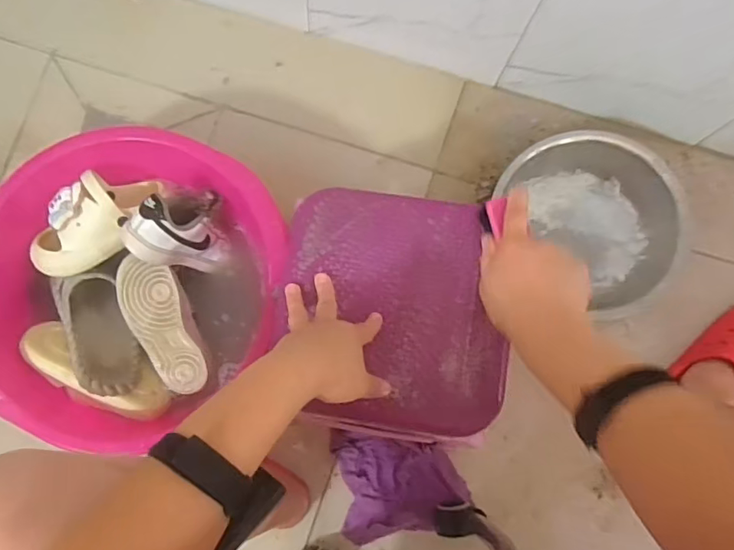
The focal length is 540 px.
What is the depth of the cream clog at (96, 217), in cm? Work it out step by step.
Edges: (31, 263), (163, 185)
Physical span ≈ 20.1 cm
Span in the image = √((163 − 31)² + (263 − 185)²) = 153 px
Distance = focal length × physical span ÷ span in the image = 540 × 20.1 ÷ 153 = 70.9 cm
